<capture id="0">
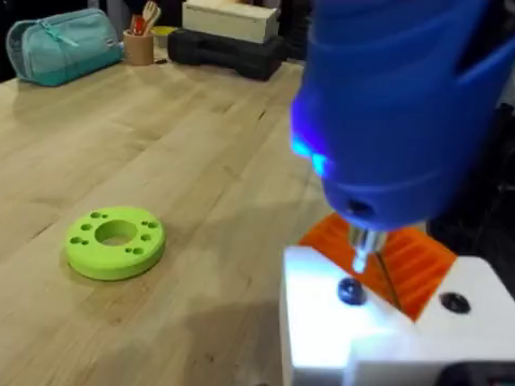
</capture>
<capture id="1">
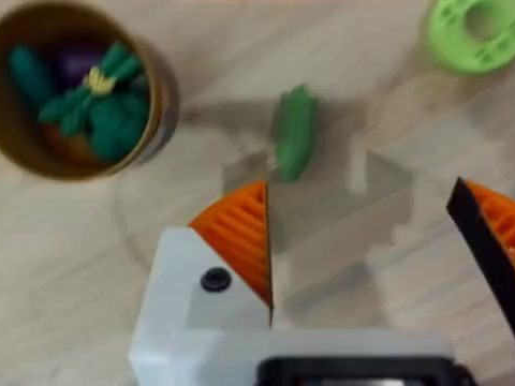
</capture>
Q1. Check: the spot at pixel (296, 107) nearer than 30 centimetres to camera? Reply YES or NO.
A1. NO.

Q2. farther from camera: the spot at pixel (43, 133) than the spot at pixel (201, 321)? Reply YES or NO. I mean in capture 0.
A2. YES.

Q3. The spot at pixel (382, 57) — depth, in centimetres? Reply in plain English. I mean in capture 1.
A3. Looks like 38.8 centimetres.

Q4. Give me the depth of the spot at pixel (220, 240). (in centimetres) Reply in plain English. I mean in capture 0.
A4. I'd estimate 41.5 centimetres.

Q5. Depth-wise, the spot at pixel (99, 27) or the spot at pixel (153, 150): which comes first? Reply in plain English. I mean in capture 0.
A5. Going with the spot at pixel (153, 150).

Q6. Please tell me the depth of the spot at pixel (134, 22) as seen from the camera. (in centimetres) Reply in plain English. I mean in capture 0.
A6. 82.0 centimetres, roughly.

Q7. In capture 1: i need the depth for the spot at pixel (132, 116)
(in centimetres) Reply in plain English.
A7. It's 35.6 centimetres away.

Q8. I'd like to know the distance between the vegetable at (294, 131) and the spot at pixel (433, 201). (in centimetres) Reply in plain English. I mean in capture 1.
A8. ~16.0 centimetres

